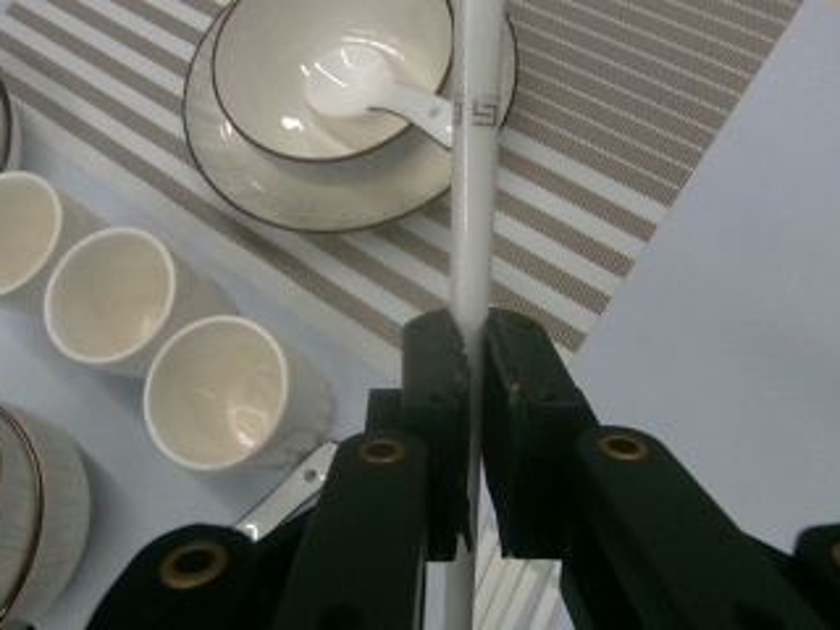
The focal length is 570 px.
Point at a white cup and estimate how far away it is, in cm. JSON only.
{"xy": [127, 295], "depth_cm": 28.4}
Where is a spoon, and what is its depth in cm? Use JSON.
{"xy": [355, 85], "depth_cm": 29.1}
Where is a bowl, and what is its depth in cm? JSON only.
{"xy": [276, 32], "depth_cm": 28.7}
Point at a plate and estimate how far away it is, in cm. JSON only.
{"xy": [261, 182], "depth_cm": 31.4}
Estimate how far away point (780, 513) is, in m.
0.24
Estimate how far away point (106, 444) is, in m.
0.30
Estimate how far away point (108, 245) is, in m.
0.26
